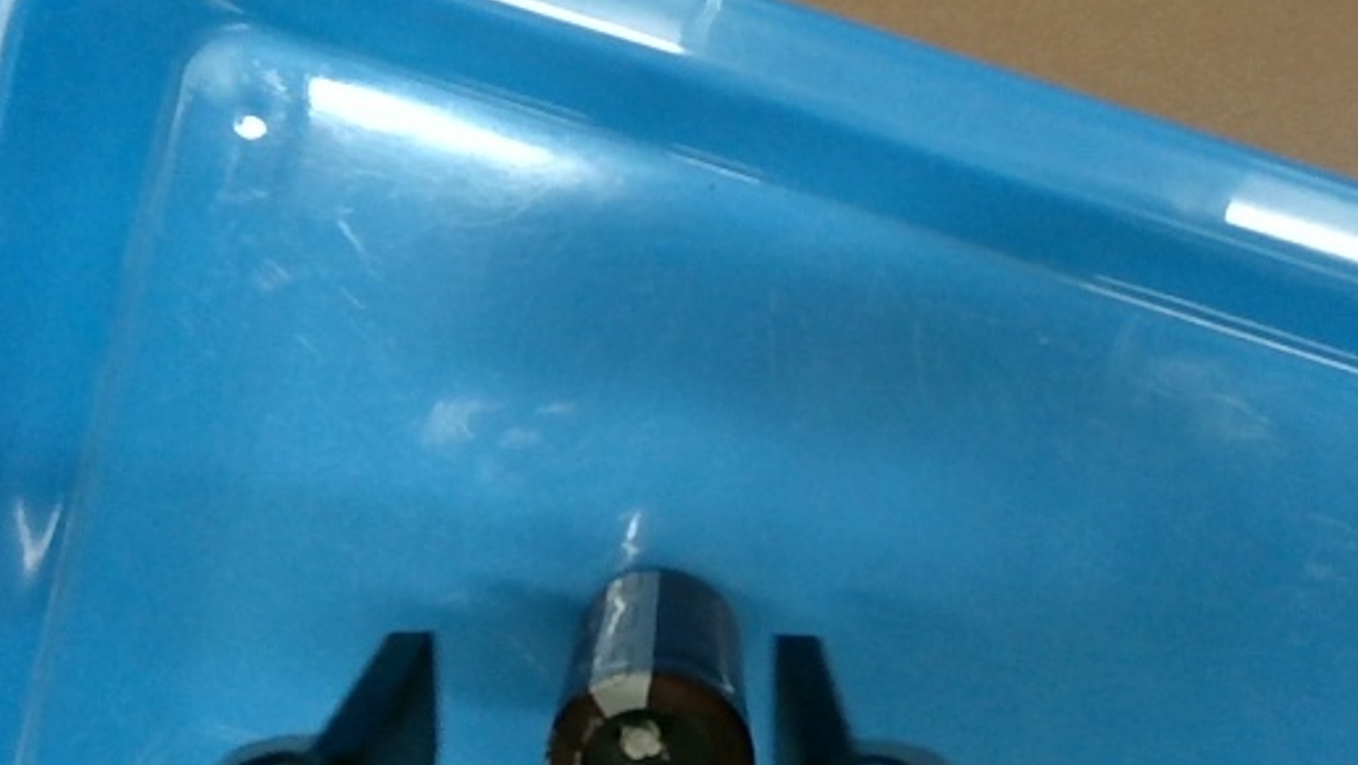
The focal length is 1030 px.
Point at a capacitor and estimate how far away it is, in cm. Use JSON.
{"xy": [647, 761], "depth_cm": 14.5}
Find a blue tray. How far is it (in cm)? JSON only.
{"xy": [383, 259], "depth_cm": 17.9}
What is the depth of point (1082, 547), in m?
0.183
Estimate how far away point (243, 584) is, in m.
0.187
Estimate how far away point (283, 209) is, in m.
0.178
